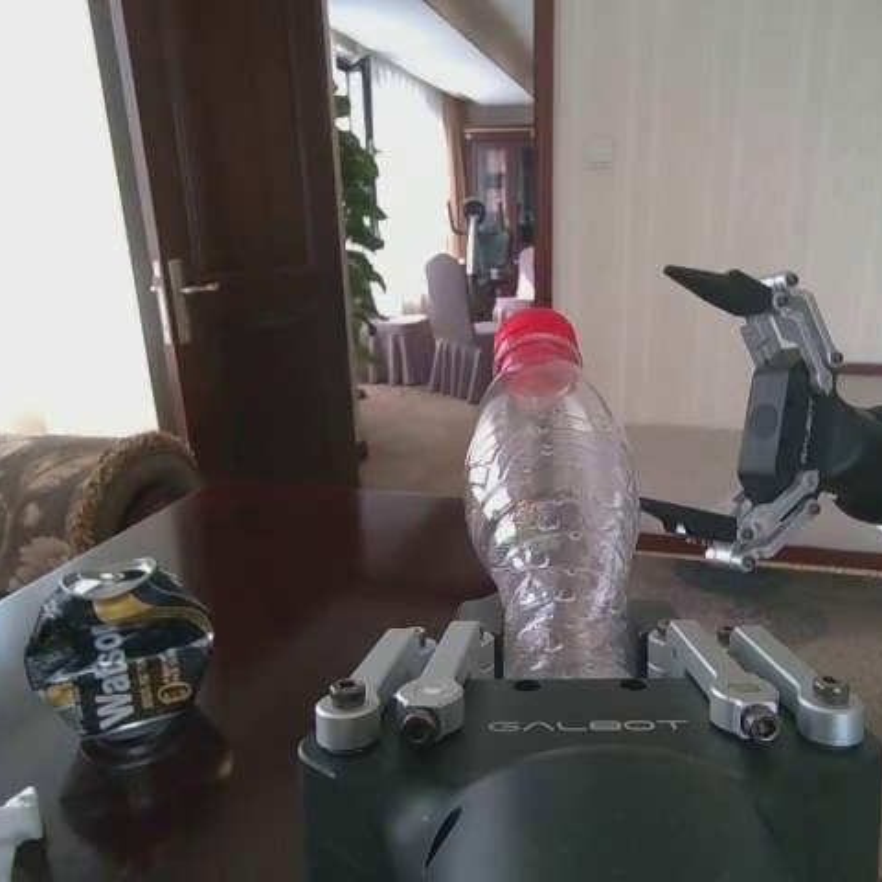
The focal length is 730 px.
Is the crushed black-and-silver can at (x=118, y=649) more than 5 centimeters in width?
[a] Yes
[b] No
[a]

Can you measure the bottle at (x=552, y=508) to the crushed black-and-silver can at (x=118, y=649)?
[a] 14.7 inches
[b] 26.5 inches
[a]

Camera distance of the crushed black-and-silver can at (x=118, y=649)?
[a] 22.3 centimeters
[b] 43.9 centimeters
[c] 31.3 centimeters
[b]

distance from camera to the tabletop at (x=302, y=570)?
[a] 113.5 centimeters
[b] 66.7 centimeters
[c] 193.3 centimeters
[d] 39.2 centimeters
[b]

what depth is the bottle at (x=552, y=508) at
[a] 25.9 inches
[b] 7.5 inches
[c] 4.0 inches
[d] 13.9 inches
[b]

